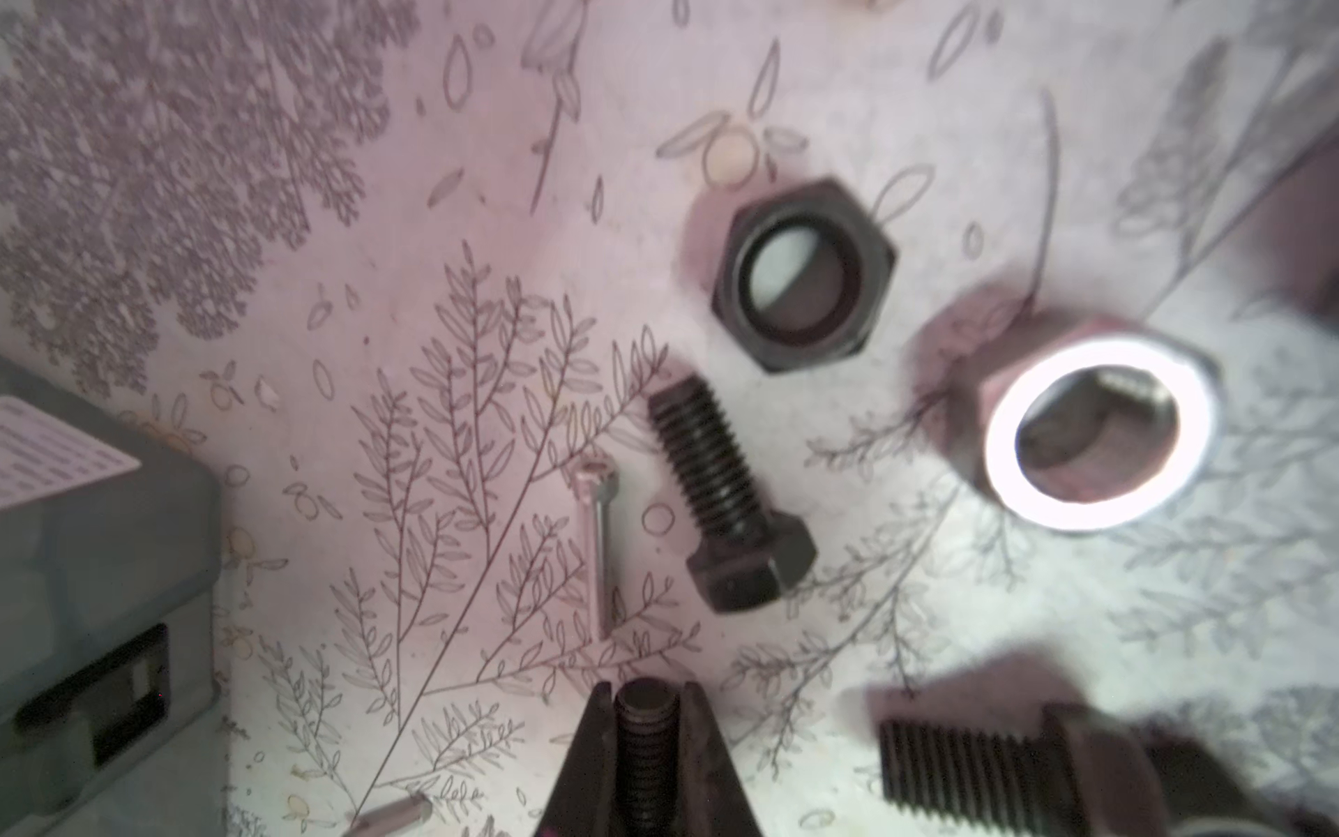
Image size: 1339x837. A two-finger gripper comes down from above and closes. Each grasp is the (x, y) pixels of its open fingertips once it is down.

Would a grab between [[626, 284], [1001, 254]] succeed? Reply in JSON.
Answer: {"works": true}

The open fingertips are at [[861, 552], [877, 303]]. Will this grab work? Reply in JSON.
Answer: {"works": false, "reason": "finger_hits_object"}

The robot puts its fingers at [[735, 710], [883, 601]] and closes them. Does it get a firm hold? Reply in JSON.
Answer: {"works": false, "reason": "misses"}

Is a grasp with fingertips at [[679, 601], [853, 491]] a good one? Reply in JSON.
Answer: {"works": true}

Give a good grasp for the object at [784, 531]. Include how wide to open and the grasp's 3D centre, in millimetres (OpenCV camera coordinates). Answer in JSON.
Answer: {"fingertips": [[681, 601], [832, 469]], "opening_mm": 34, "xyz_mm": [15, 16, 76]}

